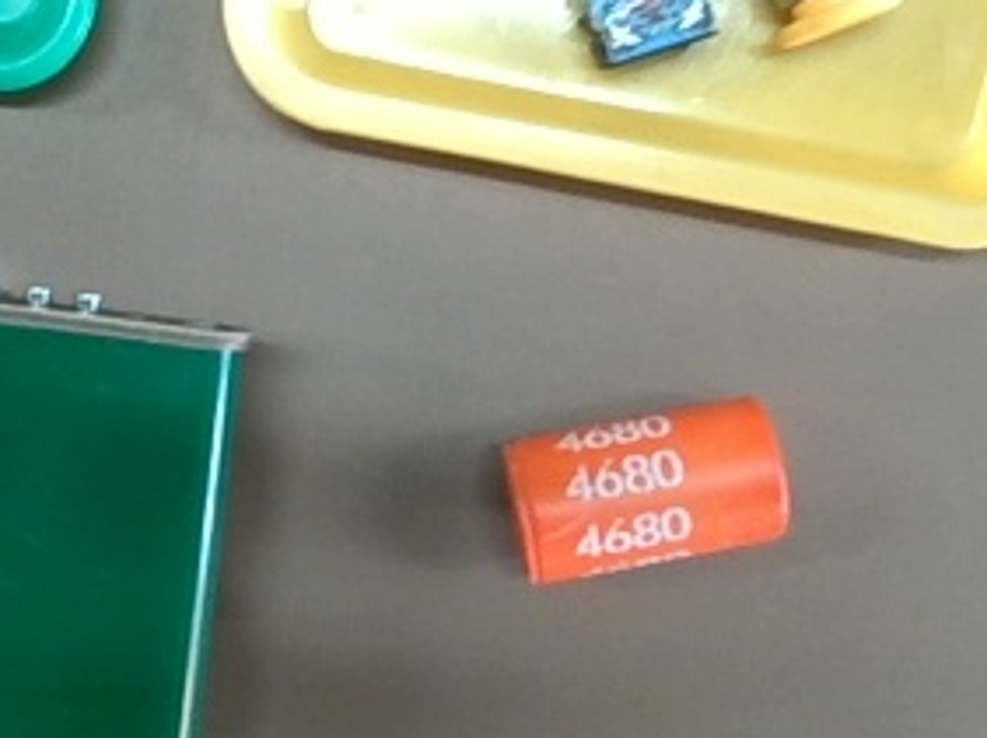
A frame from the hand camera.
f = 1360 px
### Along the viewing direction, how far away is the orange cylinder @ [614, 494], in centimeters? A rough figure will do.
41 cm.

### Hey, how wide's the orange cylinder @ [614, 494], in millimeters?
44 mm.

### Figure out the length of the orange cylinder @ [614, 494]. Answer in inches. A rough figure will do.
3 in.

